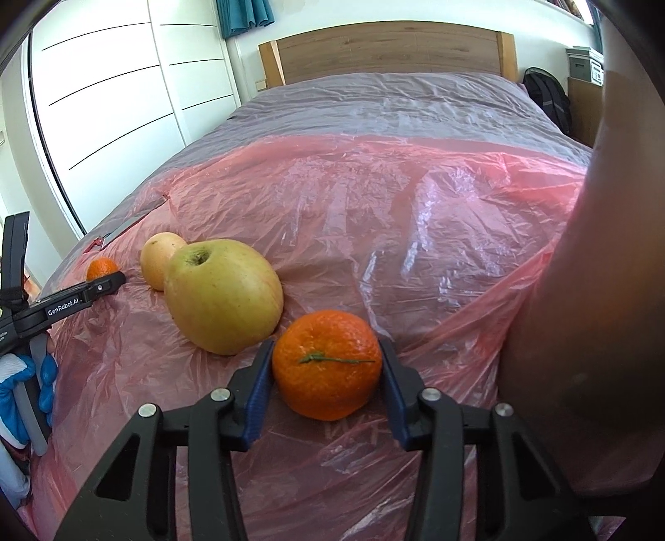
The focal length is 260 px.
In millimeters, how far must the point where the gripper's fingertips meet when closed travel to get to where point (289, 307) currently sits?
33

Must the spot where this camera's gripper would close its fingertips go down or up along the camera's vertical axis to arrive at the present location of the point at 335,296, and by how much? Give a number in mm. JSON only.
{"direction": "up", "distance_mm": 27}

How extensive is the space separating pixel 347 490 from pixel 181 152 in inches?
36.60

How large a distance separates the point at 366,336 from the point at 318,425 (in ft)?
0.149

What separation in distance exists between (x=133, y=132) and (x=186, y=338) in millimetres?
1124

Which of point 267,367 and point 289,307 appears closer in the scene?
point 267,367

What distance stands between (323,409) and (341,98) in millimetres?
1101

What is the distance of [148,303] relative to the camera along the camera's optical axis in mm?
178

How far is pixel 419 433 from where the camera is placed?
0.063 m

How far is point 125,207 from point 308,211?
20.06 inches

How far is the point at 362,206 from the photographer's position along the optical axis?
18.5 centimetres

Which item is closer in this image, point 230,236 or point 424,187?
point 424,187

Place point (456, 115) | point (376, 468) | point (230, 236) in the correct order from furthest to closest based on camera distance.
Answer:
point (456, 115) > point (230, 236) > point (376, 468)

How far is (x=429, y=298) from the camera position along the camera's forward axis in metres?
0.126

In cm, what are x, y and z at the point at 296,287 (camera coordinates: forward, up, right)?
(15.0, -0.5, -1.6)

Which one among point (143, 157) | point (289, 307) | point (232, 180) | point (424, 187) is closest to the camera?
point (289, 307)

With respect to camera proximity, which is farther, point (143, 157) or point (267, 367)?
point (143, 157)

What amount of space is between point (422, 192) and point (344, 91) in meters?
1.028

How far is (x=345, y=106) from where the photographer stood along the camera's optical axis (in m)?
0.680

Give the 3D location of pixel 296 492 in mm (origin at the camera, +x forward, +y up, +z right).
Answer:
(74, -83, -11)

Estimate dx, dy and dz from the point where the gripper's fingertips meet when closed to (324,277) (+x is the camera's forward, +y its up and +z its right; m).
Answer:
(0.019, 0.037, -0.001)

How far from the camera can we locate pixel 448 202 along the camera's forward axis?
16.5 centimetres

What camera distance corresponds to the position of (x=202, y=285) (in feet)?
0.389

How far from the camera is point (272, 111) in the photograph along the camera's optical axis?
2.887ft

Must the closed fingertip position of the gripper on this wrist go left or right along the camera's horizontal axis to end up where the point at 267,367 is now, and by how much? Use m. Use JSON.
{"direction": "left", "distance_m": 0.024}

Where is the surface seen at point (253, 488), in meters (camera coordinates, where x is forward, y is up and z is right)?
(0.076, -0.086, -0.029)

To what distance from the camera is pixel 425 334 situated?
0.116 m
